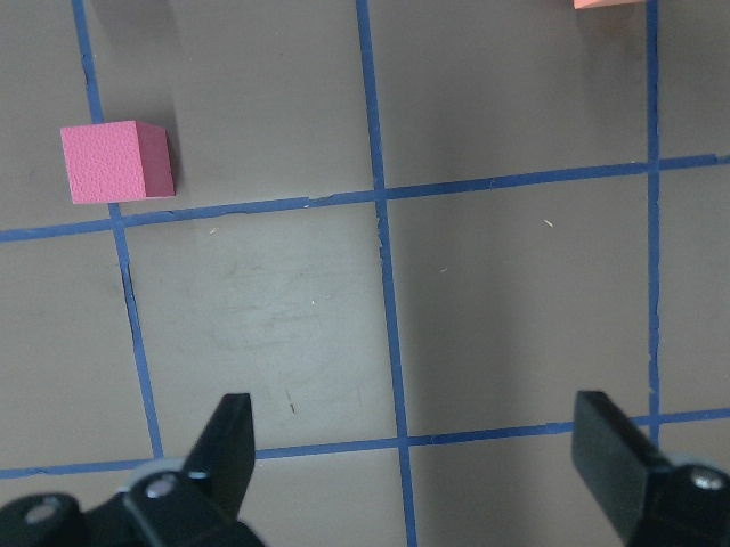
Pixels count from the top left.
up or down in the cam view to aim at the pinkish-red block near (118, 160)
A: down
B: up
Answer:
B: up
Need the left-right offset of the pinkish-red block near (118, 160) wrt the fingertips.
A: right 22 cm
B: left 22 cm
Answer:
B: left 22 cm
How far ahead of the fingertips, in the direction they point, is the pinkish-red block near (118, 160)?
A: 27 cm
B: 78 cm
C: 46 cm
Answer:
A: 27 cm
